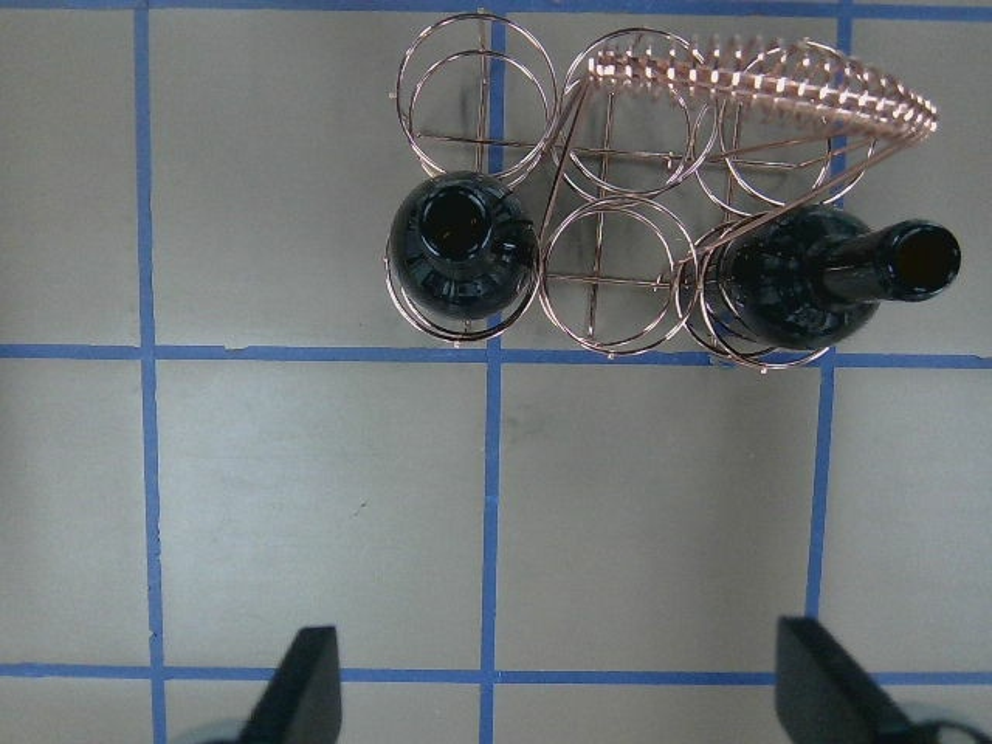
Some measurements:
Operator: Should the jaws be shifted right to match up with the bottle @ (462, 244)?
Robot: No
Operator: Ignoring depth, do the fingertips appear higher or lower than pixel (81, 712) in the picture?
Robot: Higher
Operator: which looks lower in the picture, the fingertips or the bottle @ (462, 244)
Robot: The fingertips
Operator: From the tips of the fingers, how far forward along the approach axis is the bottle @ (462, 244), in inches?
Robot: 3.9 inches
